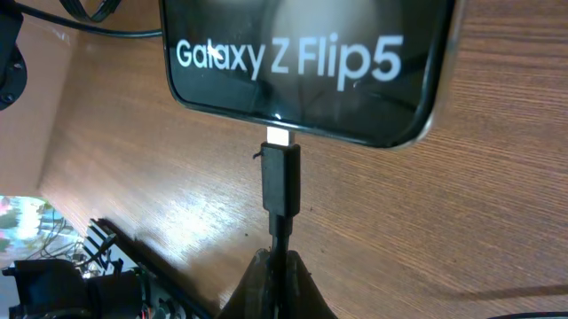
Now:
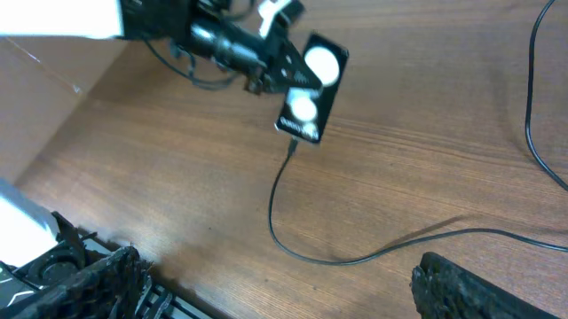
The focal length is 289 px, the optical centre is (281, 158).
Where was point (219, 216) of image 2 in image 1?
[256, 216]
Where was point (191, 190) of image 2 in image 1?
[212, 173]
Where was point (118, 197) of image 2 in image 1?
[134, 180]
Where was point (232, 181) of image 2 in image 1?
hidden
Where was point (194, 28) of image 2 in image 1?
out of view
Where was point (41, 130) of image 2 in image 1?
[44, 97]
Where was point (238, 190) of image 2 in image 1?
hidden
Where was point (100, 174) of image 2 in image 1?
[111, 149]
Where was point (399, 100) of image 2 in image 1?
out of view
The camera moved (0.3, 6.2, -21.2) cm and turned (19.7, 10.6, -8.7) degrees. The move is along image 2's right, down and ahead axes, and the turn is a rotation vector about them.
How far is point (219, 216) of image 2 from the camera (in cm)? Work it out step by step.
Same point in image 1: (256, 216)
Lens distortion: small
Without the rotation = (256, 216) rotated by (-19.7, -10.6, 8.7) degrees = (174, 327)
Shift in y = 327 − 216 = 111 px
Pixels from centre = 327 − 158 = 169 px
Depth = (focal length × move down − pixels from centre × move ahead) / shift = (289 × 6.2 − 169 × (-21.2)) / 111 = (1791.8 − (-3582.8)) / 111 = 5374.6 / 111 = 48.4 cm
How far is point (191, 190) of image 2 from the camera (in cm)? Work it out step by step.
Same point in image 1: (212, 173)
Lens distortion: small
Without the rotation = (212, 173) rotated by (-19.7, -10.6, 8.7) degrees = (134, 266)
Shift in y = 266 − 190 = 76 px
Pixels from centre = 266 − 158 = 108 px
Depth = (focal length × move down − pixels from centre × move ahead) / shift = (289 × 6.2 − 108 × (-21.2)) / 76 = (1791.8 − (-2289.6)) / 76 = 4081.4 / 76 = 53.7 cm
